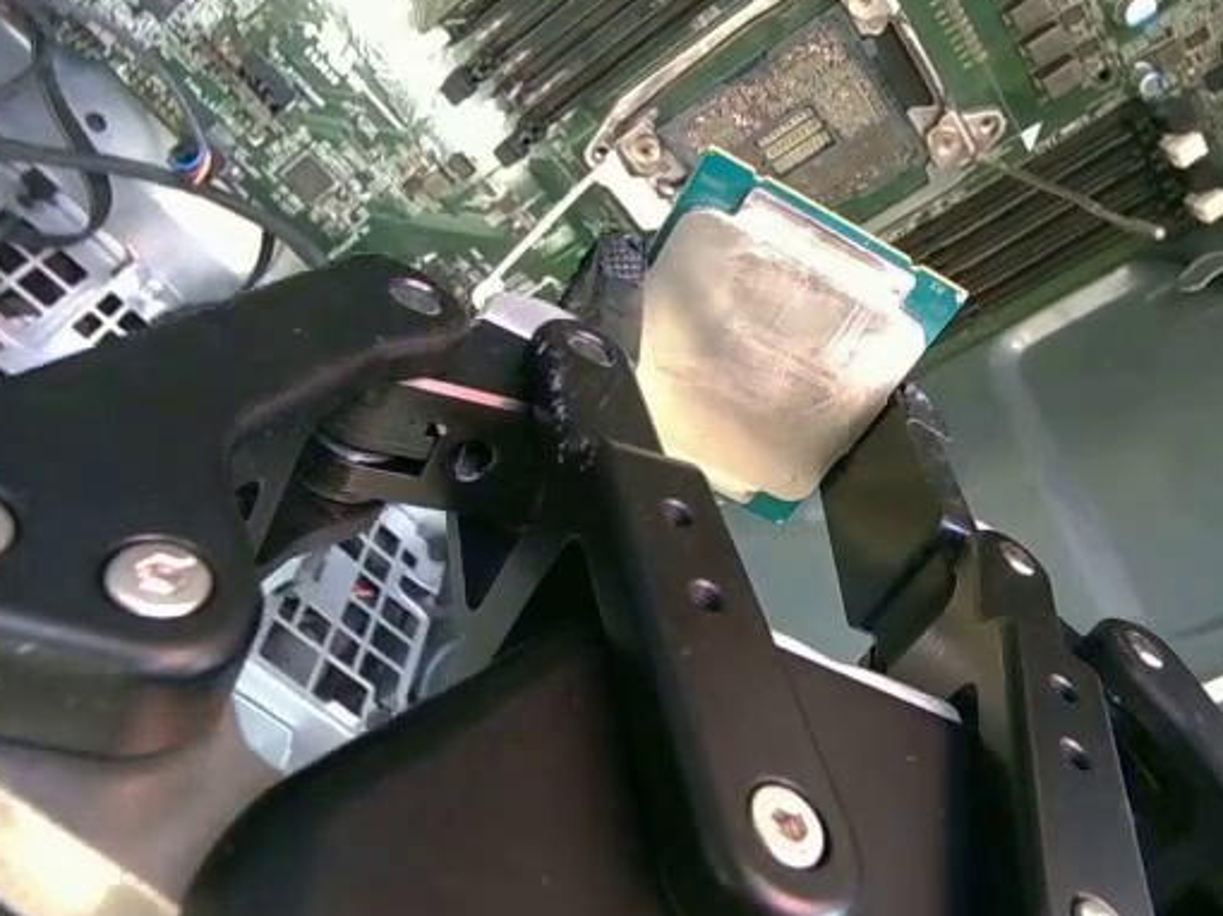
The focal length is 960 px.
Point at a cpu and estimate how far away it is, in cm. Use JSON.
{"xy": [799, 351], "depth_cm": 14.3}
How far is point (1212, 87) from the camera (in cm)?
25.8
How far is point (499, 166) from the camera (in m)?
0.274
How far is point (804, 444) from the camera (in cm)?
15.2
